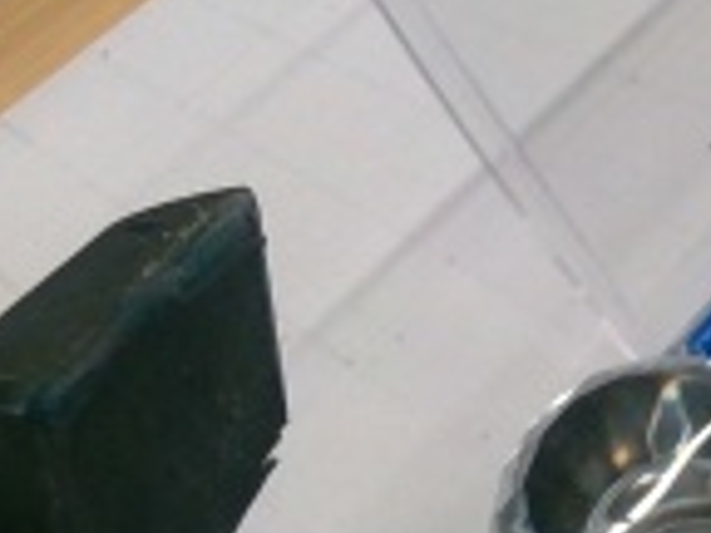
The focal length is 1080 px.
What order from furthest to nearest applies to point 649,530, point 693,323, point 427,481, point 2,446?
point 427,481 → point 693,323 → point 649,530 → point 2,446

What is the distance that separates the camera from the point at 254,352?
10.2cm

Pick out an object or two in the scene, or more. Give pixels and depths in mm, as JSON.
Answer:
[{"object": "stamp", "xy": [669, 530], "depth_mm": 95}]

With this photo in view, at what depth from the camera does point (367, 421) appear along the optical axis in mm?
209

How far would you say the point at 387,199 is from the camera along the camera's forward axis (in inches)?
9.67

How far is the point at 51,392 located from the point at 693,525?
5.6 cm

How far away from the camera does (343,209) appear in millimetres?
250

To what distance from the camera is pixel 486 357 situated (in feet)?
0.68

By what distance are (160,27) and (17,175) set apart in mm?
58

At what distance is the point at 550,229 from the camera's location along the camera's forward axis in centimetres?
21.9

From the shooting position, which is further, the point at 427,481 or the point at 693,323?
the point at 427,481

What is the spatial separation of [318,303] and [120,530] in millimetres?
155

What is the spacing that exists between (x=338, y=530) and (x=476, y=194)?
0.263ft

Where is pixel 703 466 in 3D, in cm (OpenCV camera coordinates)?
(3.3, 1.9, 9.7)

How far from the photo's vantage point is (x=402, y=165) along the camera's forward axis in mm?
251

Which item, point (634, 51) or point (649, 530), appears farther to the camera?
point (634, 51)

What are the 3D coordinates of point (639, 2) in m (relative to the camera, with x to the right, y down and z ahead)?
(0.054, -0.051, 0.201)

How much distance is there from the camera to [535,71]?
18.9 cm
